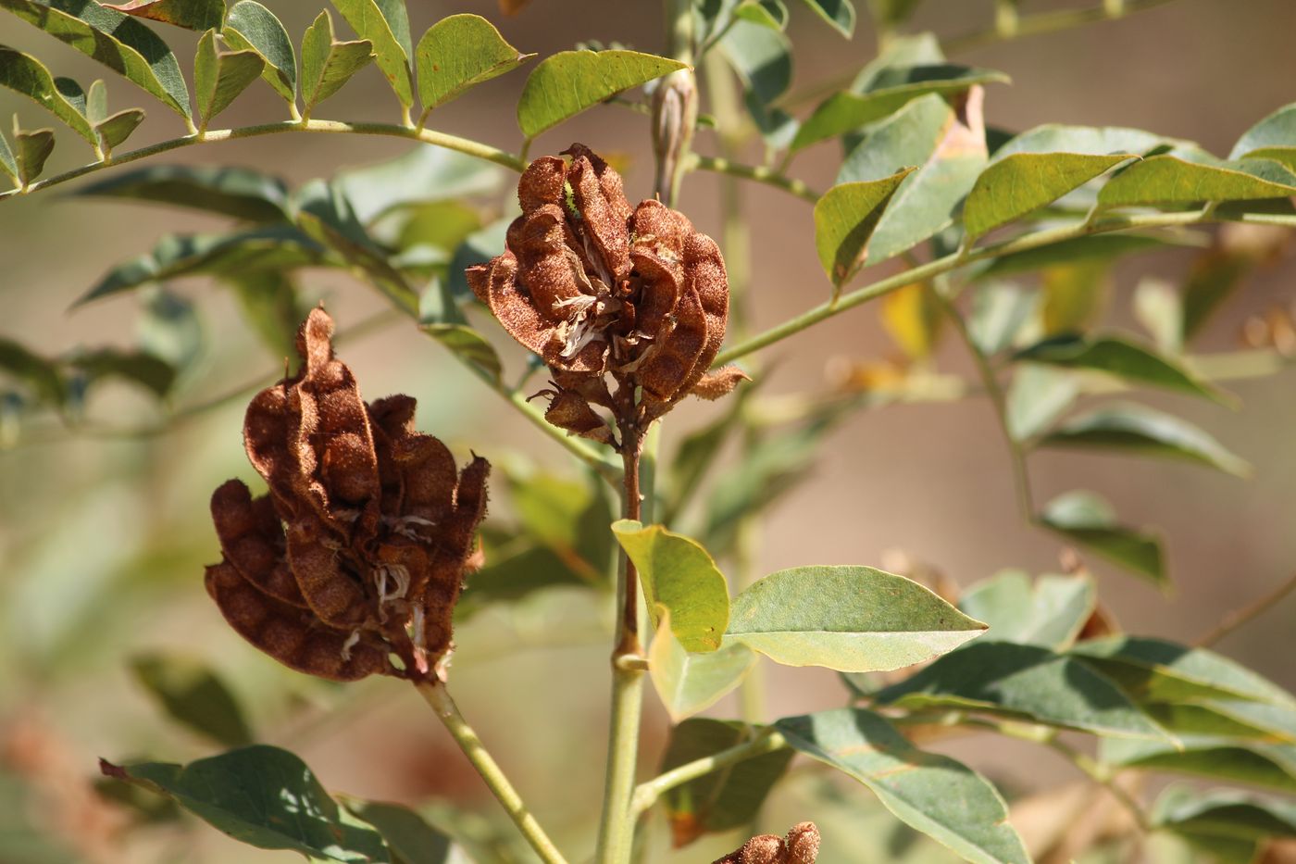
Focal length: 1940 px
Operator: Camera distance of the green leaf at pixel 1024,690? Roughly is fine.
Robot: 24 cm
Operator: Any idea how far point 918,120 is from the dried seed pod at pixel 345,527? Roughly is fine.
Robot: 9 cm
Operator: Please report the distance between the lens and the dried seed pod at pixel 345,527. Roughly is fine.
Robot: 22 cm
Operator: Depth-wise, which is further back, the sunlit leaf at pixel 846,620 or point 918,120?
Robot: Point 918,120
